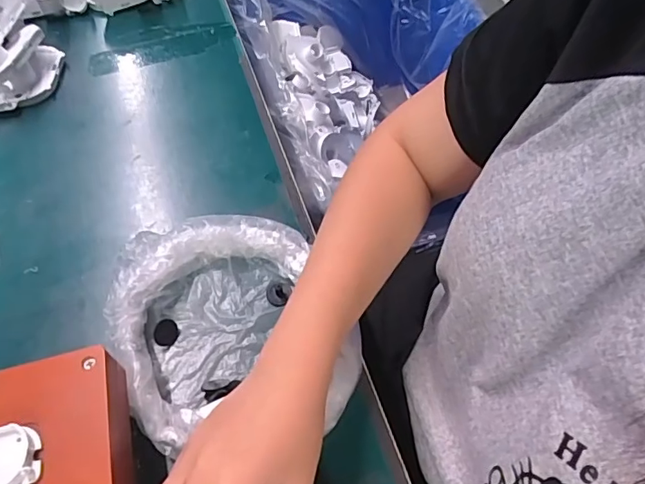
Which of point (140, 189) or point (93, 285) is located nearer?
point (93, 285)

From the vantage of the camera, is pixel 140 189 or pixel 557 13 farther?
pixel 140 189

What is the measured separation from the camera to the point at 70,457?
272mm

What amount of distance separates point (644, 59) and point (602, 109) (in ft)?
0.085

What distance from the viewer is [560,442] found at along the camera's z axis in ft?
0.783

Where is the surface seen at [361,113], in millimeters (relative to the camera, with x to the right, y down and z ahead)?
(69, -233, 892)

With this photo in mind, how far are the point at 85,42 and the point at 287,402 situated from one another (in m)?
0.516

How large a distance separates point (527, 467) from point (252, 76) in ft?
1.461

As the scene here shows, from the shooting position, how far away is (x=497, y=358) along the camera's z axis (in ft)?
0.954

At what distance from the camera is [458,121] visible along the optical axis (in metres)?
0.335

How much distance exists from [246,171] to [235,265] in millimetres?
106

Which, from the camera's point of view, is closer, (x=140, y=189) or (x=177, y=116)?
(x=140, y=189)

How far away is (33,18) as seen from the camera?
0.585 meters

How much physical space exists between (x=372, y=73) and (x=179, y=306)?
2.561 feet

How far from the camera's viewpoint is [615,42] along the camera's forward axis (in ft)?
0.747

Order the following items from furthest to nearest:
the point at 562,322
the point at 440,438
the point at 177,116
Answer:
the point at 177,116 > the point at 440,438 > the point at 562,322

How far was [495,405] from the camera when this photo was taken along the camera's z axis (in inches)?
11.80

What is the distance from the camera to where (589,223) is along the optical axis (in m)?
0.236

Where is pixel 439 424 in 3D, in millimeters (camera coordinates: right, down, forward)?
(82, 129, 364)

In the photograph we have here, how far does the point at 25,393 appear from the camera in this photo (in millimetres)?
285

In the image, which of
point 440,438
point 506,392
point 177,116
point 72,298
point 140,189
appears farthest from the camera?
point 177,116

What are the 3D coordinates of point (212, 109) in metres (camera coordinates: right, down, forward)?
(-0.115, -0.140, 0.509)
